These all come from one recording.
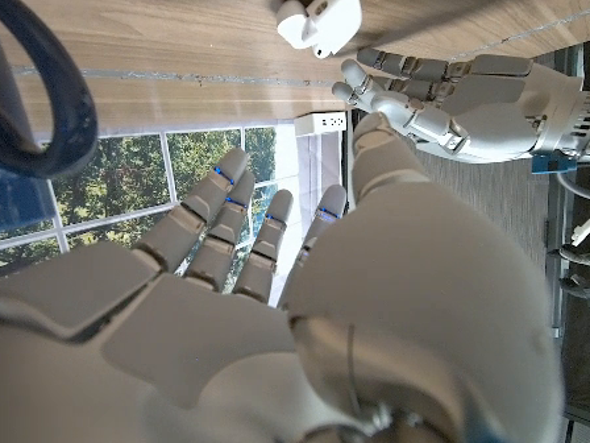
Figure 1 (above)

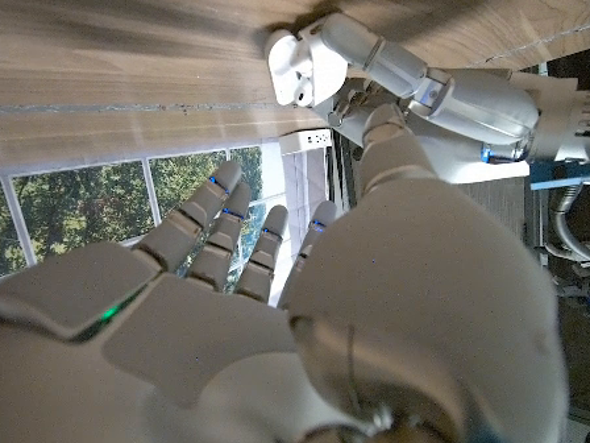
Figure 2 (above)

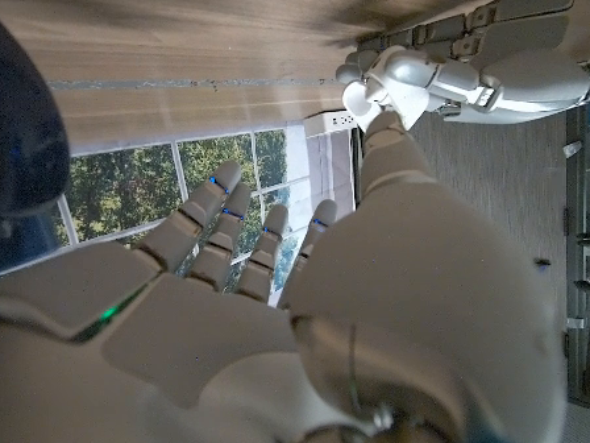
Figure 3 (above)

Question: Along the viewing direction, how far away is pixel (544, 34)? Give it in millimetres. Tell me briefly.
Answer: Pixel (544, 34) lies at roughly 219mm from the camera.

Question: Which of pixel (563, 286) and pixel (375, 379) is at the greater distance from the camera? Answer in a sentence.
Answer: Of the pair pixel (563, 286) and pixel (375, 379), the one farther out is pixel (563, 286).

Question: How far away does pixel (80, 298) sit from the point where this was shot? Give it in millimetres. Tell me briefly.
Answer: The camera sees pixel (80, 298) at a depth of 59mm.

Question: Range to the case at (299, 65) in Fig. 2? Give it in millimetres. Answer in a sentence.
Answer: The camera is separated from the case at (299, 65) in Fig. 2 by 191mm.

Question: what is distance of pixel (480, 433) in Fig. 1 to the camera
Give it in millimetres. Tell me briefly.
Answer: Pixel (480, 433) in Fig. 1 lies at roughly 48mm from the camera.

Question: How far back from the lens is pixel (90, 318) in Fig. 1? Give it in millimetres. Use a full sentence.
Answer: The distance from the camera to pixel (90, 318) in Fig. 1 comes out to 56mm.

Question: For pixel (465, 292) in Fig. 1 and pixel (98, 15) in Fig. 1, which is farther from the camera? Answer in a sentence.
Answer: Of pixel (465, 292) in Fig. 1 and pixel (98, 15) in Fig. 1, the camera is farther from pixel (98, 15) in Fig. 1.

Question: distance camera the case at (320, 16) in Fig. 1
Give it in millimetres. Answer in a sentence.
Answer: The case at (320, 16) in Fig. 1 is at a depth of 199mm.

